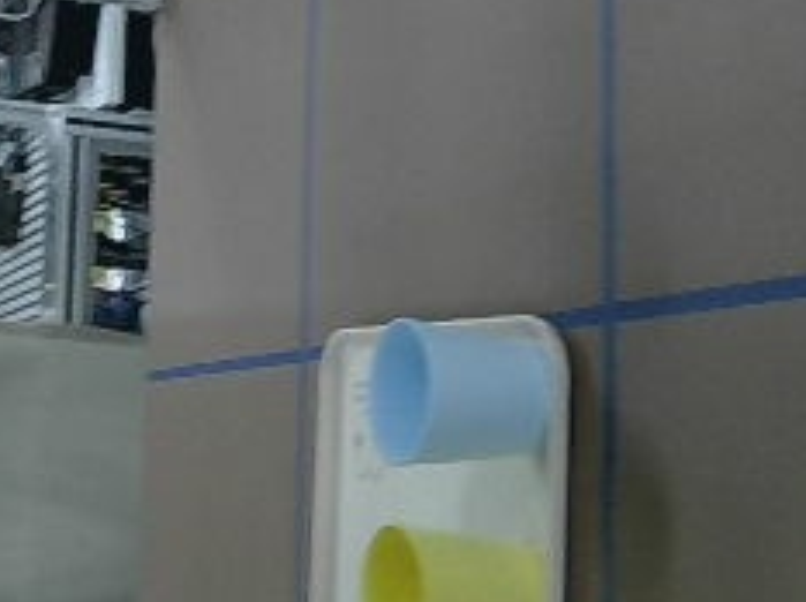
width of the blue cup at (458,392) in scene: 6 cm
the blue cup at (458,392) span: 10 cm
